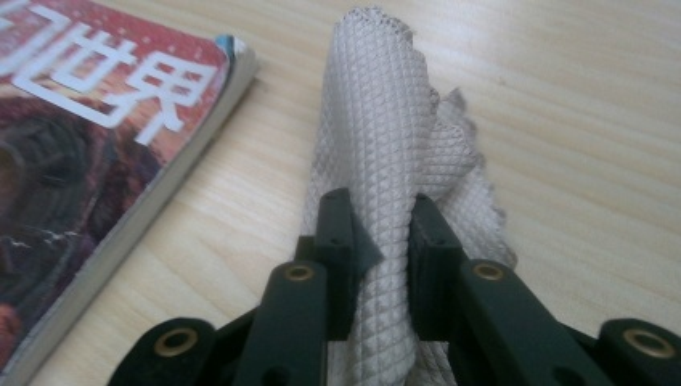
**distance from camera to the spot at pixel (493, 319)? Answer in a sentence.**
Judging by eye, the spot at pixel (493, 319) is 2.1 inches from the camera.

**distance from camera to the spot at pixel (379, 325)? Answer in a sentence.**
Judging by eye, the spot at pixel (379, 325) is 2.8 inches from the camera.

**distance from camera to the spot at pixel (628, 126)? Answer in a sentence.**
Judging by eye, the spot at pixel (628, 126) is 5.6 inches from the camera.

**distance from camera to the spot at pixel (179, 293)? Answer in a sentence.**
Judging by eye, the spot at pixel (179, 293) is 4.4 inches from the camera.

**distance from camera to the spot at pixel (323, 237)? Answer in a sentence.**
Judging by eye, the spot at pixel (323, 237) is 2.8 inches from the camera.

